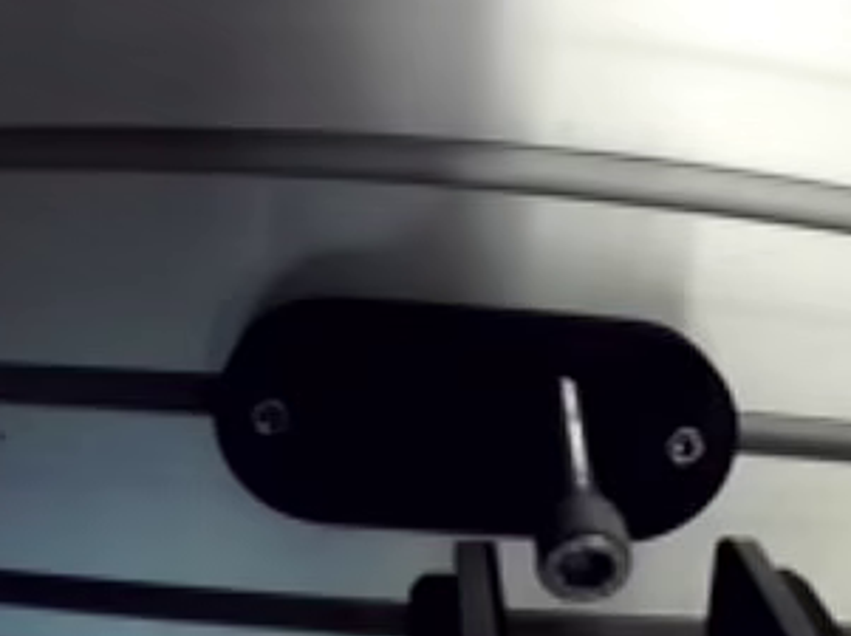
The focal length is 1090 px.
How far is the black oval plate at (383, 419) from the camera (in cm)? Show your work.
True size ≈ 10.4 cm
Edges: (215, 400), (736, 441)
Size in pixels = √((736 - 215)² + (441 - 400)²) = 523 px
Depth = focal length × true size / size in pixels = 1090 × 10.4 / 523 = 21.7 cm
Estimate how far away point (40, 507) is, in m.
0.23
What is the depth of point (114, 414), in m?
0.22
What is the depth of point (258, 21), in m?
0.19
